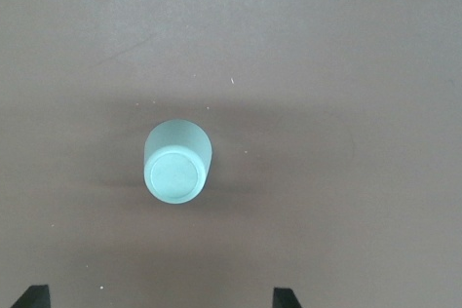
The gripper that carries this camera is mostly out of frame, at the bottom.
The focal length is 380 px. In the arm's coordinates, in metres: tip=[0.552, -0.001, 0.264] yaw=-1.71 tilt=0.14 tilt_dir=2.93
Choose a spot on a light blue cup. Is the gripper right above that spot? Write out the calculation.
Light blue cup: at (178, 147)
Spot straight below the gripper: (178, 174)
Offset right in the picture ~ 0.001 m
Offset up in the picture ~ 0.024 m
Picture right, in the arm's axes = (cos(yaw), sin(yaw)) = (cos(-1.71), sin(-1.71)) = (-0.139, -0.990)
Picture up, in the arm's axes = (-sin(yaw), cos(yaw)) = (0.990, -0.139)
Move = offset right * picture right + offset up * picture up = 0.001 * (-0.139, -0.990) + 0.024 * (0.990, -0.139) = (0.024, -0.004) m
Target = tip + move = (0.552, -0.001) + (0.024, -0.004) = (0.576, -0.005) m
Distance to move = sqrt(0.024**2 + (-0.004)**2) = 0.024 m
Lined up (within 0.02 m)? 0.024 >= 0.02, so no
